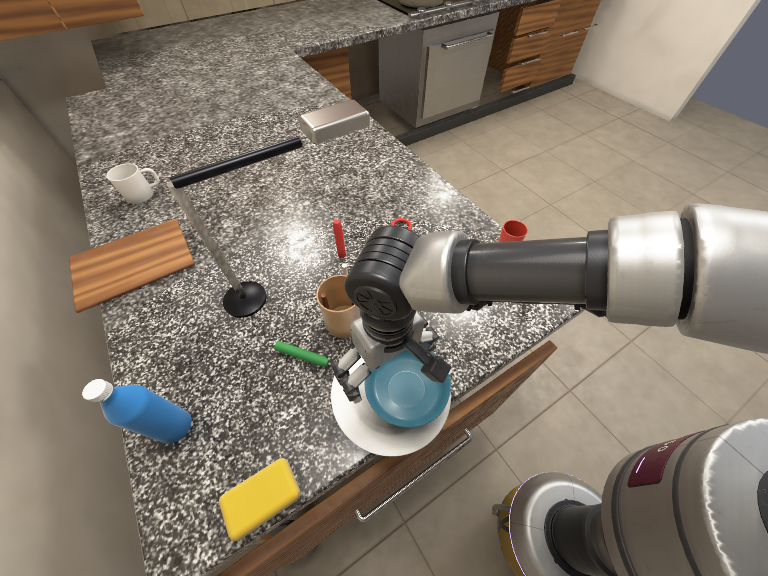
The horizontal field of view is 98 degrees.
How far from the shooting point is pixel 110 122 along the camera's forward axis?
1397 mm

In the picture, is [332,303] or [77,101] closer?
[332,303]

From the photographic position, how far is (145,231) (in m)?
1.010

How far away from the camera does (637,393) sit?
5.393 ft

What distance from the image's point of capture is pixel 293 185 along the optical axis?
3.787ft

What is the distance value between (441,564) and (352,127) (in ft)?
5.022

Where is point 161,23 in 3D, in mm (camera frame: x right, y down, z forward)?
(-1433, -1704, 2136)

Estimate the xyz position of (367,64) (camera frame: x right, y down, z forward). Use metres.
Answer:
(-0.158, -2.139, 3.173)

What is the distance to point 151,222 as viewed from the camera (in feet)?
3.442

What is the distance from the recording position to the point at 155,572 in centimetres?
56.1

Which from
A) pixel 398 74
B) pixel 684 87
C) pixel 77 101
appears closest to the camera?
pixel 77 101

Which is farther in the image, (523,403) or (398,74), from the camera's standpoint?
(398,74)

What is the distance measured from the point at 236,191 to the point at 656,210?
2.805 m

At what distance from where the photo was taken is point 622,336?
1.825 m

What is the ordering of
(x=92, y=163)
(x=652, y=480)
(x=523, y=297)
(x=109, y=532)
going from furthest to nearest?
1. (x=92, y=163)
2. (x=109, y=532)
3. (x=652, y=480)
4. (x=523, y=297)

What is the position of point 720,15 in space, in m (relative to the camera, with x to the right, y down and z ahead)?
(2.605, -2.110, 2.567)

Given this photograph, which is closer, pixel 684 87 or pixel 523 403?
pixel 523 403

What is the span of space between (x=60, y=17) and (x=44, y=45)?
0.889m

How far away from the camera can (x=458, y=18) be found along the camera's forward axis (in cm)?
223.9

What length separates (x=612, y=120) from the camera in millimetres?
3132

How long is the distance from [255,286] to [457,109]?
282.4 cm

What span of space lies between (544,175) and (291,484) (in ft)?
9.203

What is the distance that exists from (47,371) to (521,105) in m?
3.943
